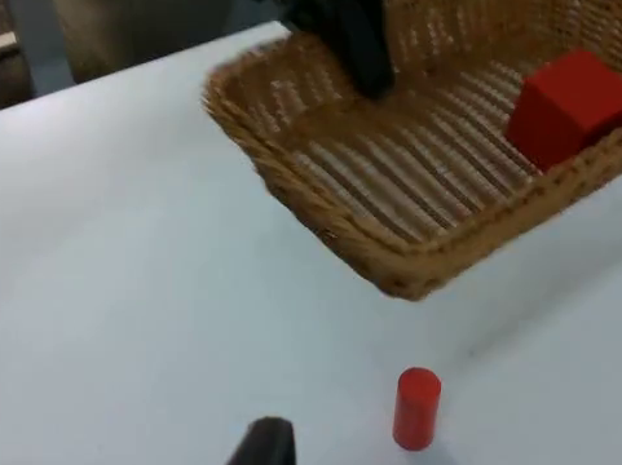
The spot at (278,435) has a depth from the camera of 4.2 in.
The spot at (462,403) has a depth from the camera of 23.1 in.
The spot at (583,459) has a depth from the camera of 21.7 in.
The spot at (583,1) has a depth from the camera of 21.9 in.
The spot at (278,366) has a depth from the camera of 24.1 in.
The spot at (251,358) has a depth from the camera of 24.3 in.
